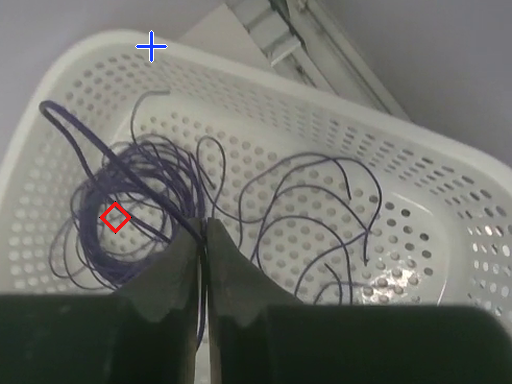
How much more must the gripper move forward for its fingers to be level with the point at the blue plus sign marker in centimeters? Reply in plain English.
Depth-wise, along the approach, the point at the blue plus sign marker lies in front of the fingers by 18.7 cm.

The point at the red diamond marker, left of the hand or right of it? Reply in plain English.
Relative to the end effector, the point at the red diamond marker falls on the left.

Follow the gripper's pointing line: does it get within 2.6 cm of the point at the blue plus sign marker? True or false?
False.

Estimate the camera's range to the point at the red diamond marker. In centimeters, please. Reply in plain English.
The estimated depth of the point at the red diamond marker from the camera is 38.0 cm.

